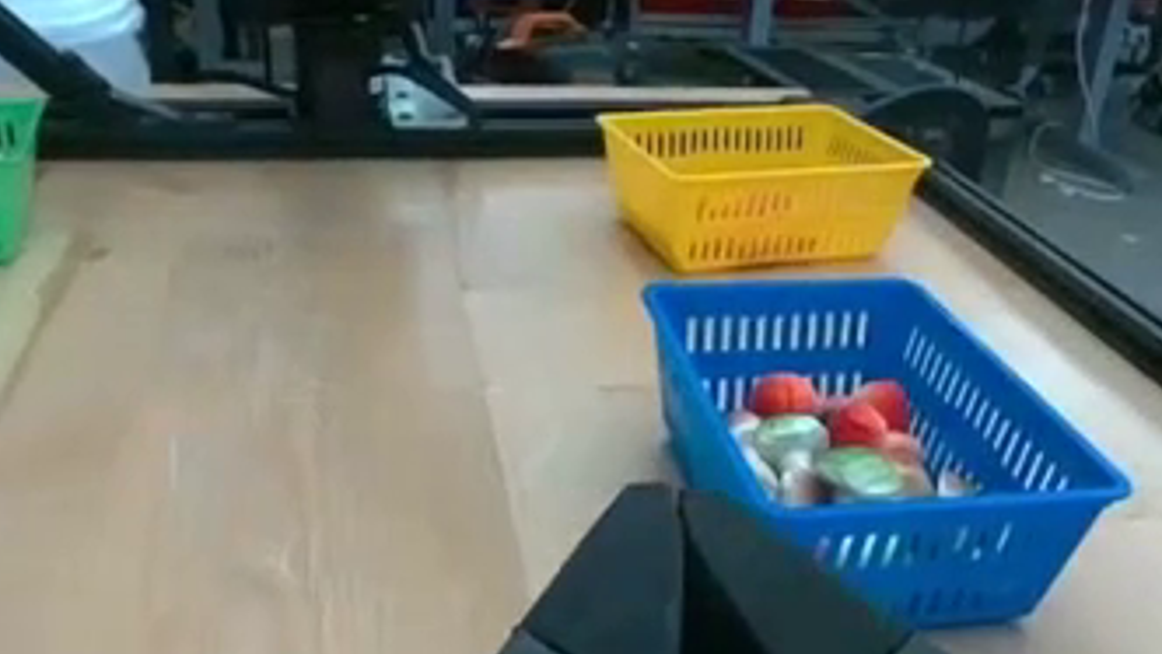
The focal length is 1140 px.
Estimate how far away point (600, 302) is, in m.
0.55
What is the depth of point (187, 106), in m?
0.76
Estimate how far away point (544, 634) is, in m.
0.07
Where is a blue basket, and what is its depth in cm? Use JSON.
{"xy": [953, 561], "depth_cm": 32.5}
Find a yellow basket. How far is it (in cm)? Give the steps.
Location: (750, 183)
Edge pixels: (617, 194), (915, 180)
Size in pixels = sqrt((915 - 617)^2 + (194 - 180)^2) = 298 px
Real size ≈ 15.6 cm
Depth = focal length * real size / size in pixels = 1140 * 15.6 / 298 = 59.7 cm
